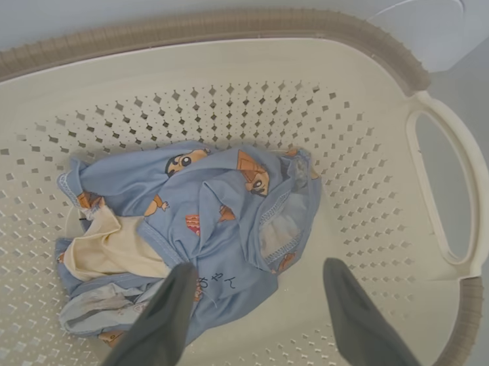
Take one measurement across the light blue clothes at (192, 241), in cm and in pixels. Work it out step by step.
True span: about 19.4 cm
Edges: (55, 246), (308, 238)
Span in pixels = sqrt((308 - 55)^2 + (246 - 238)^2) = 253 px
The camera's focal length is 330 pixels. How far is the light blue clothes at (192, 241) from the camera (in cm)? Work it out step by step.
Distance = focal length * true span / span in pixels = 330 * 19.4 / 253 = 25.3 cm
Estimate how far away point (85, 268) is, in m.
0.248
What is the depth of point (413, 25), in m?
0.240
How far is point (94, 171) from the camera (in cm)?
22.9
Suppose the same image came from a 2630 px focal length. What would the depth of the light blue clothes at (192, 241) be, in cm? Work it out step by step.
Distance = focal length * true span / span in pixels = 2630 * 19.4 / 253 = 201.7 cm
